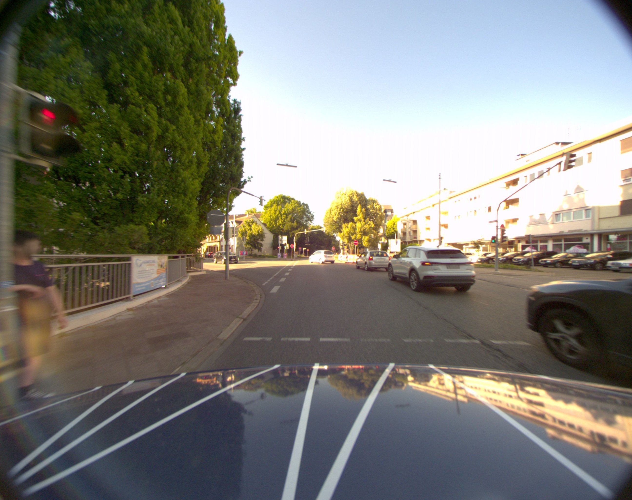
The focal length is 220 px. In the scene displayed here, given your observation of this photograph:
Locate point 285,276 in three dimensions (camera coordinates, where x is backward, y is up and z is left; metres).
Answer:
(-14.22, -1.56, 2.03)

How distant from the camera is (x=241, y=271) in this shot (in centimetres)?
1880

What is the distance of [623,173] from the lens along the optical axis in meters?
19.8

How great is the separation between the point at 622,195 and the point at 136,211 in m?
36.4

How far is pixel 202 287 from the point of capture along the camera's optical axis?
9734 millimetres

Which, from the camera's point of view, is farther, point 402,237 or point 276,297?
point 402,237

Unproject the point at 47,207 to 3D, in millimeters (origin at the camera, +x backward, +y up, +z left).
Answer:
(-5998, 1201, 7279)

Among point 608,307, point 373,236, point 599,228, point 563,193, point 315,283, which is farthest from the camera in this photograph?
point 373,236

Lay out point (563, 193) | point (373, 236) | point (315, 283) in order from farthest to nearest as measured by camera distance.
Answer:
1. point (373, 236)
2. point (563, 193)
3. point (315, 283)

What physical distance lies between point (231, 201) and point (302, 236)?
4817 centimetres

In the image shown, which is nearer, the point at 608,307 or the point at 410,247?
the point at 608,307

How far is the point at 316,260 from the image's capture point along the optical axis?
26656mm

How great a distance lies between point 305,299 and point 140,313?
14.7ft

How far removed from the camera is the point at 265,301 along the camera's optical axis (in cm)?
758

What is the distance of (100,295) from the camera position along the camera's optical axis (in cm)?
474

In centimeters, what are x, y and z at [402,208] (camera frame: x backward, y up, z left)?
(-6953, 1359, -2677)

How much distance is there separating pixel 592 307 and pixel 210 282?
41.4ft

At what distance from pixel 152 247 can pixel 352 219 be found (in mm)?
50095

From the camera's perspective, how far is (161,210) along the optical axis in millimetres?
9593

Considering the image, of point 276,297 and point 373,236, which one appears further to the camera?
point 373,236

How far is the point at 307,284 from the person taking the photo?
10.9 metres

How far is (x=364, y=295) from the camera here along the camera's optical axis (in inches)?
323

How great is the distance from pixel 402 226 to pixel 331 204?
25.3m
